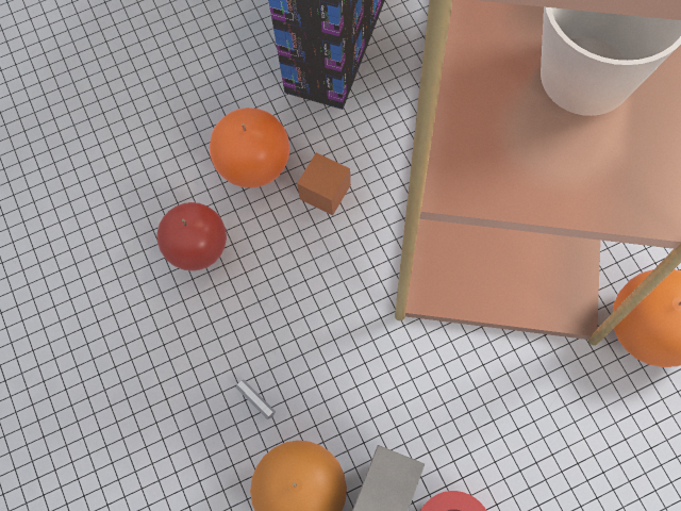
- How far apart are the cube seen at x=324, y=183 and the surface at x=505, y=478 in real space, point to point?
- Approximately 29.8 centimetres
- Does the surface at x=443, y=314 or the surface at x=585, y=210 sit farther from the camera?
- The surface at x=443, y=314
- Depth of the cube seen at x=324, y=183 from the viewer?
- Approximately 76.4 centimetres
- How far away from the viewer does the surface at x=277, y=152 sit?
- Approximately 75.7 centimetres
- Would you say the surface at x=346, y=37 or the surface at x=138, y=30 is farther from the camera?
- The surface at x=138, y=30
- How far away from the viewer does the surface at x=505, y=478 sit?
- Approximately 70.5 centimetres
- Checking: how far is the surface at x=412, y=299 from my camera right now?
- Approximately 74.8 centimetres
